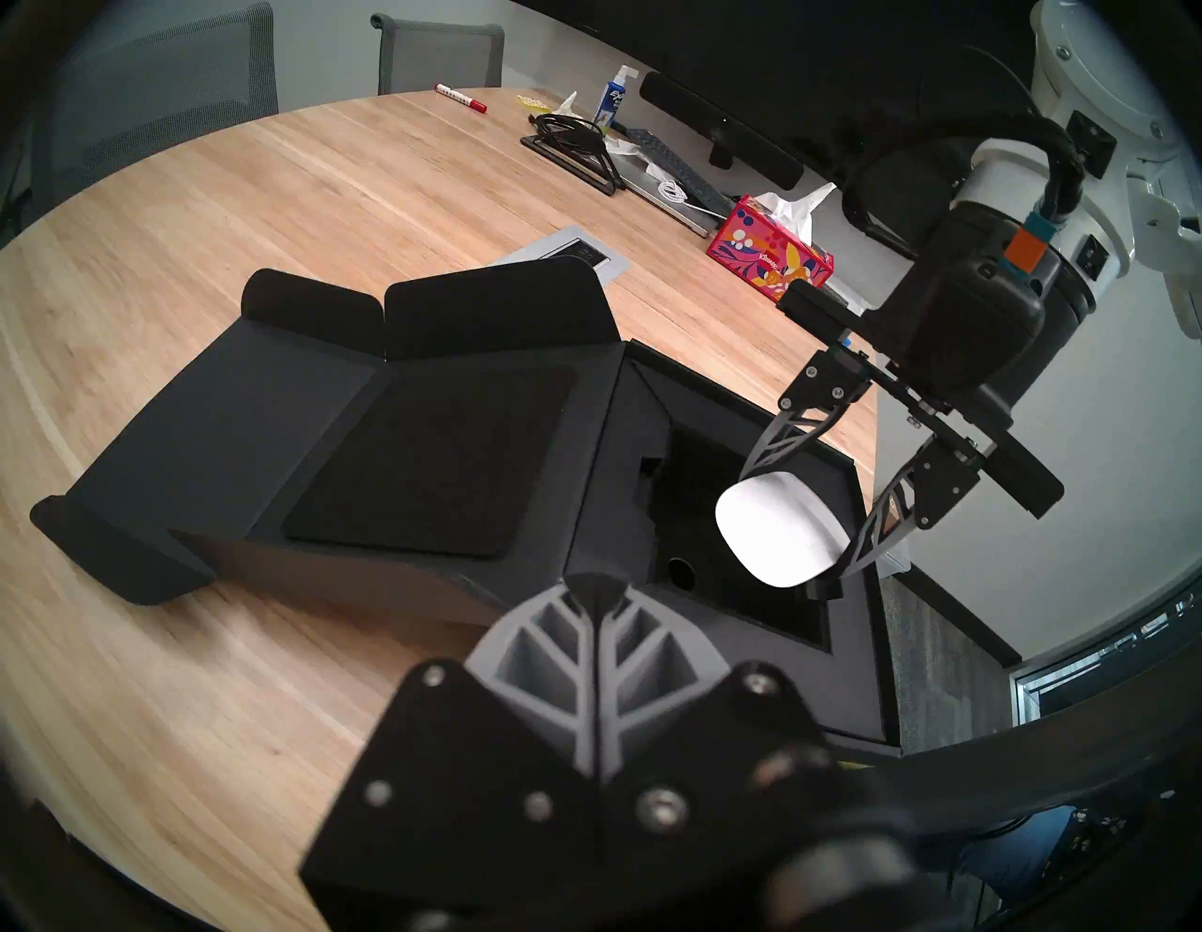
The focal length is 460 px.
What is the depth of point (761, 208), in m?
0.86
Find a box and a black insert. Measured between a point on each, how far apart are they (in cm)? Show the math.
Box: at (753, 247), depth: about 85.7 cm
Black insert: at (435, 474), depth: about 25.5 cm
Offset in the image plane: about 58.1 cm
Depth offset = 85.7 - 25.5 = 60.2 cm
Distance = sqrt(offset in the image plane^2 + depth offset^2) = sqrt(58.1^2 + 60.2^2) = 83.7 cm
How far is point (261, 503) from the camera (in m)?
0.28
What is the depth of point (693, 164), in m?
1.19
